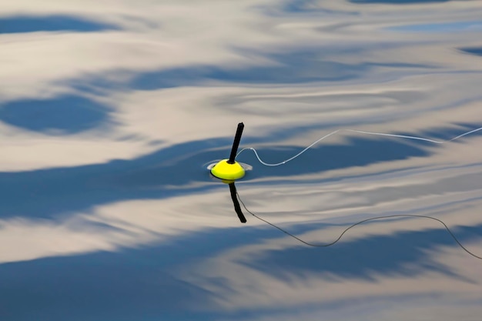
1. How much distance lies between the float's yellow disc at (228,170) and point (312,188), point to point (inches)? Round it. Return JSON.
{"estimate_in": 3}
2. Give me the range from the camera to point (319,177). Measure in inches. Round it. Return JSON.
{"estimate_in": 41}
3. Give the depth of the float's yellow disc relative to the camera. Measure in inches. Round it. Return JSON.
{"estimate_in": 40}
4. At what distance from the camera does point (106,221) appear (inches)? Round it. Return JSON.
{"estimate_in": 38}
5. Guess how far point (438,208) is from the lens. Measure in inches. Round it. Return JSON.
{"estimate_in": 39}
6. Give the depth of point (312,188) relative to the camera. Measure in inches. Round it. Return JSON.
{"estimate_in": 40}
